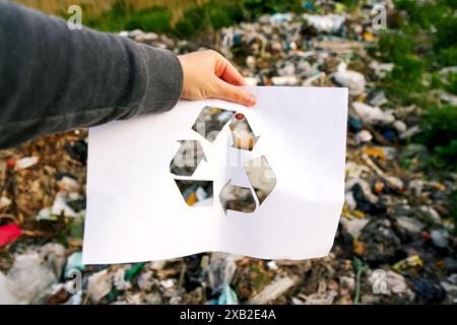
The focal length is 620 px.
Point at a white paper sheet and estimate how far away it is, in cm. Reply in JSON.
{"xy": [187, 230], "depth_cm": 70.9}
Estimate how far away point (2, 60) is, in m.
0.534
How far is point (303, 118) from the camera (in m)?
0.696
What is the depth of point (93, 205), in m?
0.699
